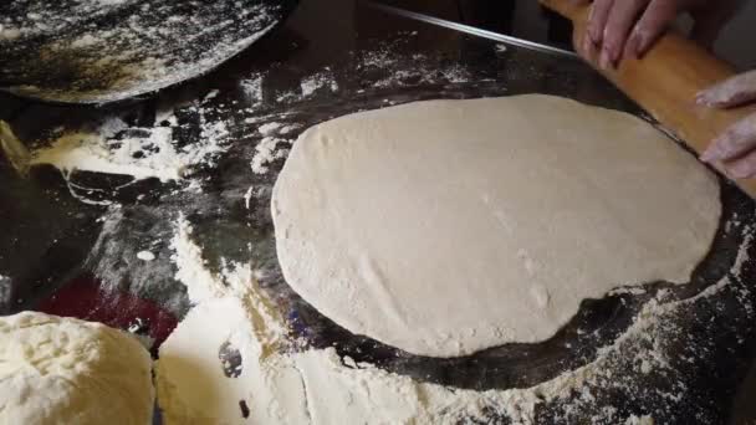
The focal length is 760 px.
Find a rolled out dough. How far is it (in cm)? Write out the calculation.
Location: (485, 219)
Opposite edges: (276, 234), (716, 200)
Apparent span = sqrt((716 - 276)^2 + (234 - 200)^2) = 441 px
True span: about 40.0 cm
Depth = focal length * true span / apparent span = 760 * 40.0 / 441 = 68.9 cm
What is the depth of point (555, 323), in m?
0.622
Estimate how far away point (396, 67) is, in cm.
87.7
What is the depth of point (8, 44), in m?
0.860
